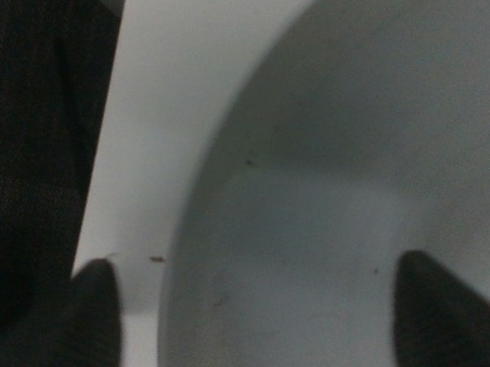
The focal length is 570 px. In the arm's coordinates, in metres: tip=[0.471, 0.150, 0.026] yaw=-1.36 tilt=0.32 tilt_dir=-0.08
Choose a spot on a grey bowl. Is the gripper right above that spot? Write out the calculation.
Grey bowl: at (400, 155)
Going straight down, the gripper lands at: (249, 264)
Error right in the picture ≈ 0.040 m
Error up in the picture ≈ 0.025 m
Picture right, in the arm's axes = (cos(yaw), sin(yaw)) = (cos(-1.36), sin(-1.36)) = (0.209, -0.978)
Picture up, in the arm's axes = (-sin(yaw), cos(yaw)) = (0.978, 0.209)
Move = error right · picture right + error up · picture up = 0.040 · (0.209, -0.978) + 0.025 · (0.978, 0.209) = (0.033, -0.034) m
Goal = tip + move = (0.471, 0.150) + (0.033, -0.034) = (0.504, 0.116) m
Length of the move = √(0.033² + (-0.034)²) = 0.047 m
Lined up (within 0.02 m)? 0.047 ≥ 0.02, so no
